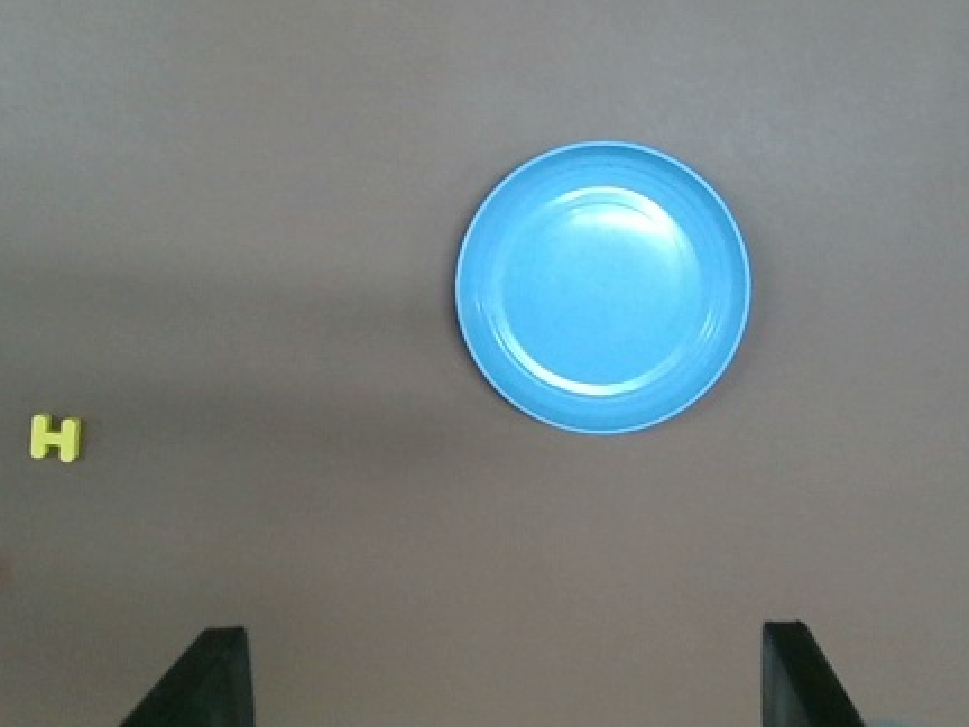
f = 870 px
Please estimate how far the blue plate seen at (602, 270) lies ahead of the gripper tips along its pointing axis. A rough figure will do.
Roughly 443 mm.

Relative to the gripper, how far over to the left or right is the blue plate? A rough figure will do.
40 mm right, roughly.

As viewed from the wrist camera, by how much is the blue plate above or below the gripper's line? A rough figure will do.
That's 43 mm up, gripper frame.

